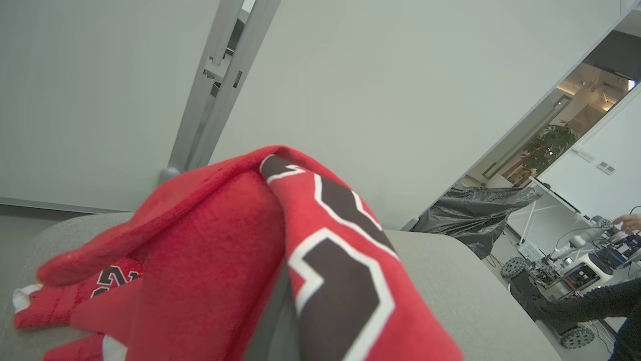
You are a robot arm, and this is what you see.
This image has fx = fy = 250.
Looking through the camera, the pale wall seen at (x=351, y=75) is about 21.6 in away.
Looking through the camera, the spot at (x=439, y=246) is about 27.6 in away.
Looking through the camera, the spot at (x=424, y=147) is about 31.9 in away.
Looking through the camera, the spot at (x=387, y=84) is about 23.5 in away.
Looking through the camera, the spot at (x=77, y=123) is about 16.6 in away.
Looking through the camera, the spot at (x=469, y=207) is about 43.5 in away.
